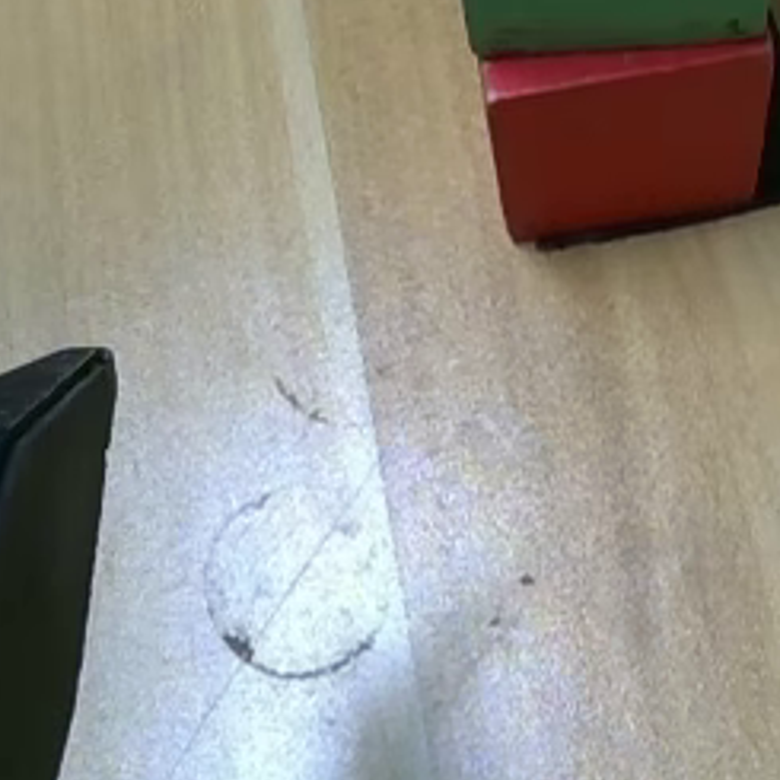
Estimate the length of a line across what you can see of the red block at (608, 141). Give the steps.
Real size ≈ 4.0 cm
Endpoints: (493, 150), (766, 130)
Size in pixels = sqrt((766 - 493)^2 + (150 - 130)^2) = 274 px
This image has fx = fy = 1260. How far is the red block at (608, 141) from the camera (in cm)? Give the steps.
Distance from the camera = focal length * real size / size in pixels = 1260 * 4.0 / 274 = 18.4 cm
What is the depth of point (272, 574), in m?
0.192
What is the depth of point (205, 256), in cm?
22.1
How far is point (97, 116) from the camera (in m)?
0.240
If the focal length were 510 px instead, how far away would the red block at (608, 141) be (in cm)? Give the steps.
Distance from the camera = focal length * real size / size in pixels = 510 * 4.0 / 274 = 7.4 cm
